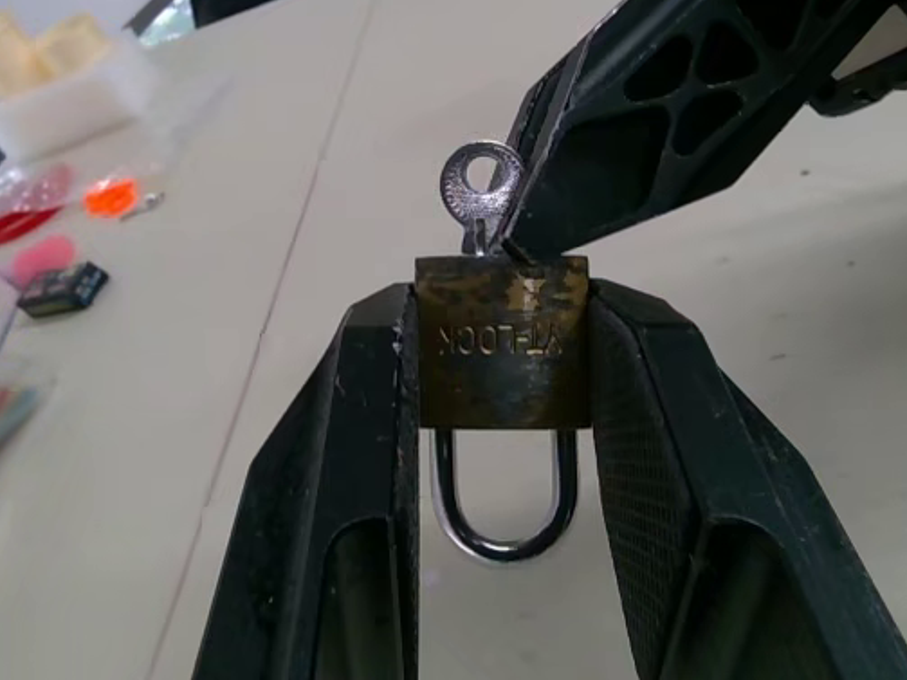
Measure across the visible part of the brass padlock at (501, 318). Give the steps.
Real size ≈ 2.3 cm
Opposite edges: (500, 257), (505, 428)
Size in the image = √((505 − 500)² + (428 − 257)²) = 171 px
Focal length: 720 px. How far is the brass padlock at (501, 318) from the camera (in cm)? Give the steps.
Depth = focal length × real size / size in the image = 720 × 2.3 / 171 = 9.7 cm
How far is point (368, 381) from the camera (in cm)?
7.1
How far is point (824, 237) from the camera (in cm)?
23.0
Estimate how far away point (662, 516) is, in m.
0.064
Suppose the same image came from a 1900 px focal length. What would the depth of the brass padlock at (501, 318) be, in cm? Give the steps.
Depth = focal length × real size / size in the image = 1900 × 2.3 / 171 = 25.6 cm
